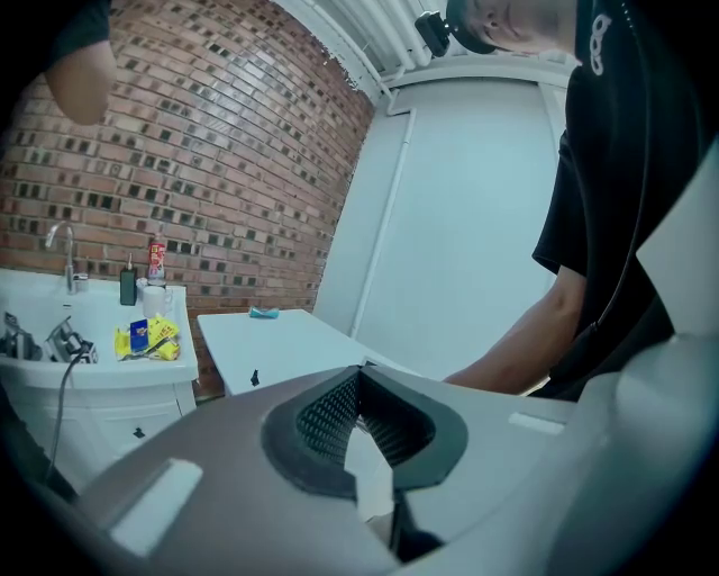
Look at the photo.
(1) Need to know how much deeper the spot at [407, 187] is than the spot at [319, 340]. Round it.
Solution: 8 inches
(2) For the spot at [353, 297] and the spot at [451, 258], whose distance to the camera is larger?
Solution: The spot at [353, 297]
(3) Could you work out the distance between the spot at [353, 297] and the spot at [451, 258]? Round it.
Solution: 25 inches
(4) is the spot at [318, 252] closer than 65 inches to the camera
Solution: Yes
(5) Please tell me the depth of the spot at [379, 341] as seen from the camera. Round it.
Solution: 39 inches
